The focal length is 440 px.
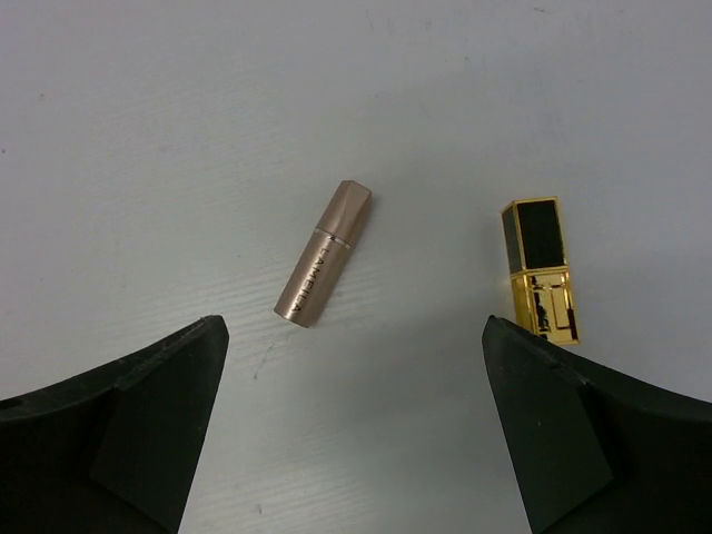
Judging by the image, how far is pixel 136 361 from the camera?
0.101 metres

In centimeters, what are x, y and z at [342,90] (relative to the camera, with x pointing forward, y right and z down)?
(25.0, -0.6, -10.0)

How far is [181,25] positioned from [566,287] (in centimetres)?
26.2

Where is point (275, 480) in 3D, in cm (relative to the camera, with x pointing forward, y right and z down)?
(22.6, -4.0, 11.1)

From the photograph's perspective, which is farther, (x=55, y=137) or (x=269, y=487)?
(x=55, y=137)

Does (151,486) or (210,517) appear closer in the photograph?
(151,486)

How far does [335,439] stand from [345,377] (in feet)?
0.106

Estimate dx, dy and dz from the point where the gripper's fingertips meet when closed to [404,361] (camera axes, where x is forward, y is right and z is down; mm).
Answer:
(82, 27, 29)

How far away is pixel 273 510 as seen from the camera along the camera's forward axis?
225 mm

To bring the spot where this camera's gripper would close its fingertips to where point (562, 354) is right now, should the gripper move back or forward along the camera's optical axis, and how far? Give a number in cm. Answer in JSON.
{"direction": "back", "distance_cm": 4.4}

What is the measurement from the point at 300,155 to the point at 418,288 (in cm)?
9.9

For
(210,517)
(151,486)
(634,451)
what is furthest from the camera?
(210,517)

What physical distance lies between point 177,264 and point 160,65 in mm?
120

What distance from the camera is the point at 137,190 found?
0.816ft

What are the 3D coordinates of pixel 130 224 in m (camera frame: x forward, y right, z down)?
(0.247, -0.125, -0.023)

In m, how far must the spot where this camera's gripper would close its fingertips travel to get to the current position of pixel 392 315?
0.088

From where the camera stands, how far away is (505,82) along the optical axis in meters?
0.247

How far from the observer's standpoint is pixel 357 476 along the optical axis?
0.225 m

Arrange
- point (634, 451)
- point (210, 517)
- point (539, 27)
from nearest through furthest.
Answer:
1. point (634, 451)
2. point (210, 517)
3. point (539, 27)

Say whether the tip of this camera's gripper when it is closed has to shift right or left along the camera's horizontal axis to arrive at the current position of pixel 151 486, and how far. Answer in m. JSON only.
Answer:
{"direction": "left", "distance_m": 0.044}

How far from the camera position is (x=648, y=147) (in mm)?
239

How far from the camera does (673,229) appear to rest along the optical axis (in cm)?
23.3

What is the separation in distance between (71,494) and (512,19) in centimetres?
29.0

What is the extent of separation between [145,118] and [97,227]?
69 millimetres

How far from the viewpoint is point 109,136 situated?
0.832 ft

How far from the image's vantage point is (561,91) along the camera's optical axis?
0.245 meters

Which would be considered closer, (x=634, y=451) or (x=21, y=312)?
(x=634, y=451)
